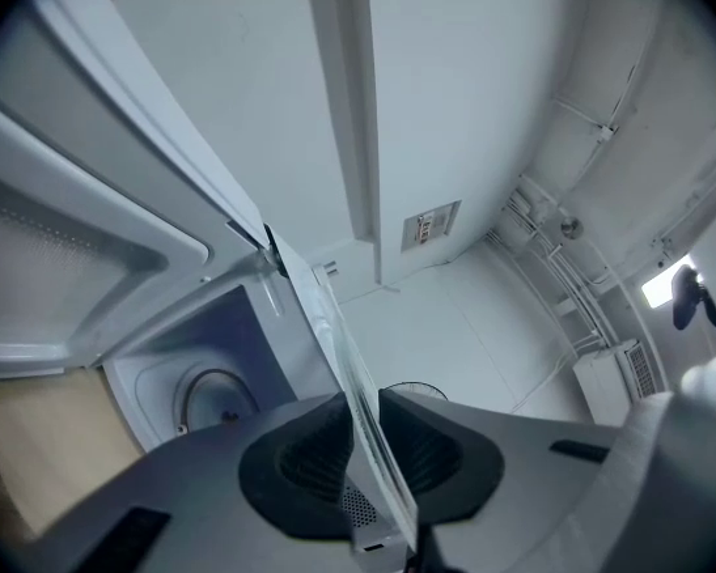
The actual distance between point (528, 283) and point (275, 179) is close to 2.56 meters.
The camera is separated from point (528, 283) by 1.81 meters.
The estimated depth of point (275, 179) from the camera is 0.88 meters.
The camera's distance to point (418, 289) comes out to 1.99 meters.
The distance from the camera to point (423, 200) is 1.24 meters.
Of point (491, 232) and point (318, 233), the shallower in depth is point (318, 233).
Point (375, 284) is at a depth of 1.97 meters.
Point (491, 232) and point (318, 233) sit about 2.00 meters from each other.
